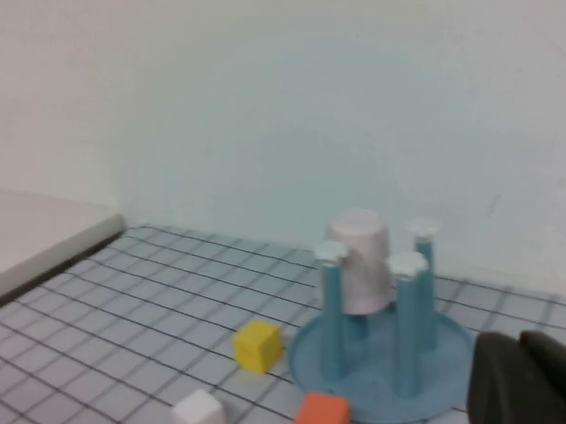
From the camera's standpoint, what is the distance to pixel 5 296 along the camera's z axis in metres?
0.716

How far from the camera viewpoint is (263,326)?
520 mm

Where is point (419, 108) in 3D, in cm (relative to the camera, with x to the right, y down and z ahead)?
(13.2, -10.1, 55.2)

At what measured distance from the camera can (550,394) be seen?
0.087 m

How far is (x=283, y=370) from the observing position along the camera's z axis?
0.506m

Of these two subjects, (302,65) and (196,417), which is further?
(302,65)

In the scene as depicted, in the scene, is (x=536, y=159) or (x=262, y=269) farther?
(x=262, y=269)

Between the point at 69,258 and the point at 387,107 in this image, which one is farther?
the point at 69,258

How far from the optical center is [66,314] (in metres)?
0.631

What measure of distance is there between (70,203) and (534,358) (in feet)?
2.888

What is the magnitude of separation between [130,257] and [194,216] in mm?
102

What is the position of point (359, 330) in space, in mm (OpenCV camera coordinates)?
(71, 110, 525)

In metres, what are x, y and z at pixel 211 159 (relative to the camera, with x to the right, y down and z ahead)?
(-0.090, -0.067, 0.714)

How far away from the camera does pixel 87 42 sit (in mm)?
736

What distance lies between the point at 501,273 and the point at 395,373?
0.194 m

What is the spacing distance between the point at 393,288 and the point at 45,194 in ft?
2.164

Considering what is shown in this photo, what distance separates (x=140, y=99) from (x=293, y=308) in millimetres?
346

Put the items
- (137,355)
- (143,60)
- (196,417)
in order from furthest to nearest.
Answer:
(143,60)
(137,355)
(196,417)

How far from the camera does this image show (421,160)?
0.574 m

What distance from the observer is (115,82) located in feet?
2.433

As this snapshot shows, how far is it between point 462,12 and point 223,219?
1.294 feet

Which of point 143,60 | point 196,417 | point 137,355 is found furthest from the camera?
point 143,60

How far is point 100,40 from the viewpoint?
0.722 m
